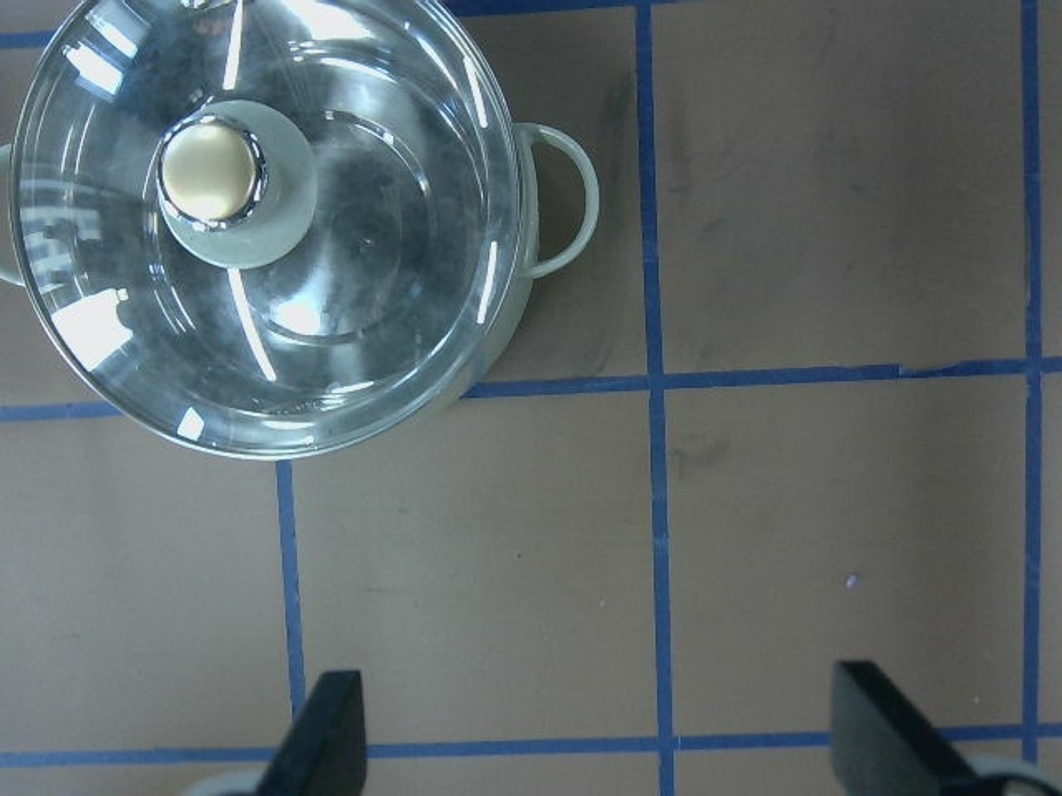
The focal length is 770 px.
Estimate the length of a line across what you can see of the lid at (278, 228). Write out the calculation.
Real span ≈ 23.7 cm
Edge pixels: (15, 228), (520, 228)
Apparent span = 520 − 15 = 505 px
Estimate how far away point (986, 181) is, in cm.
46.9
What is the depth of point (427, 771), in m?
0.513
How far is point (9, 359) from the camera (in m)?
0.500
